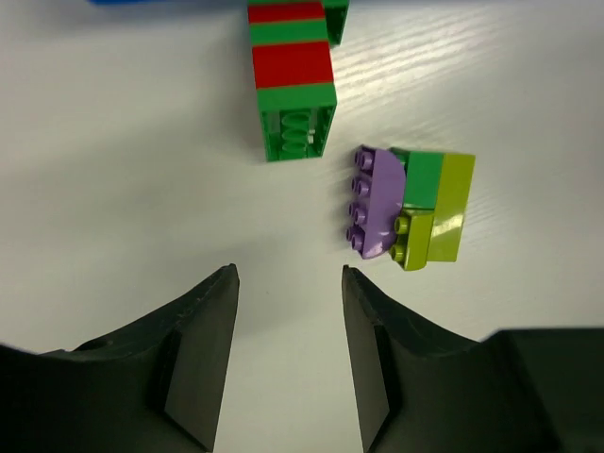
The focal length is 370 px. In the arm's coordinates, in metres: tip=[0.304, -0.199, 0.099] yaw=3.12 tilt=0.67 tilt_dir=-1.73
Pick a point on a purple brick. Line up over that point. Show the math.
Purple brick: at (378, 184)
Going straight down, the gripper lands at: (279, 227)
Offset right in the picture ≈ 0.053 m
Offset up in the picture ≈ 0.029 m
Picture right, in the arm's axes = (cos(yaw), sin(yaw)) = (cos(3.12), sin(3.12)) = (-1.000, 0.022)
Picture up, in the arm's axes = (-sin(yaw), cos(yaw)) = (-0.022, -1.000)
Move = offset right × picture right + offset up × picture up = 0.053 × (-1.000, 0.022) + 0.029 × (-0.022, -1.000) = (-0.054, -0.028) m
Target = tip + move = (0.304, -0.199) + (-0.054, -0.028) = (0.250, -0.227) m
Length of the move = √((-0.054)² + (-0.028)²) = 0.061 m
Lined up before moving (within 0.02 m)? 0.061 ≥ 0.02, so no
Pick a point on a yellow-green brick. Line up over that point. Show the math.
Yellow-green brick: at (458, 165)
Going straight down, the gripper lands at: (279, 227)
Offset right in the picture ≈ 0.098 m
Offset up in the picture ≈ 0.039 m
Picture right, in the arm's axes = (cos(yaw), sin(yaw)) = (cos(3.12), sin(3.12)) = (-1.000, 0.022)
Picture up, in the arm's axes = (-sin(yaw), cos(yaw)) = (-0.022, -1.000)
Move = offset right × picture right + offset up × picture up = 0.098 × (-1.000, 0.022) + 0.039 × (-0.022, -1.000) = (-0.099, -0.037) m
Target = tip + move = (0.304, -0.199) + (-0.099, -0.037) = (0.205, -0.236) m
Length of the move = √((-0.099)² + (-0.037)²) = 0.106 m
Lined up before moving (within 0.02 m)? 0.106 ≥ 0.02, so no
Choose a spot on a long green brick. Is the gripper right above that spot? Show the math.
Long green brick: at (307, 30)
Going straight down, the gripper lands at: (279, 227)
Offset right in the picture ≈ 0.011 m
Offset up in the picture ≈ 0.096 m
Picture right, in the arm's axes = (cos(yaw), sin(yaw)) = (cos(3.12), sin(3.12)) = (-1.000, 0.022)
Picture up, in the arm's axes = (-sin(yaw), cos(yaw)) = (-0.022, -1.000)
Move = offset right × picture right + offset up × picture up = 0.011 × (-1.000, 0.022) + 0.096 × (-0.022, -1.000) = (-0.013, -0.096) m
Target = tip + move = (0.304, -0.199) + (-0.013, -0.096) = (0.291, -0.295) m
Length of the move = √((-0.013)² + (-0.096)²) = 0.097 m
Lined up (within 0.02 m)? 0.097 ≥ 0.02, so no
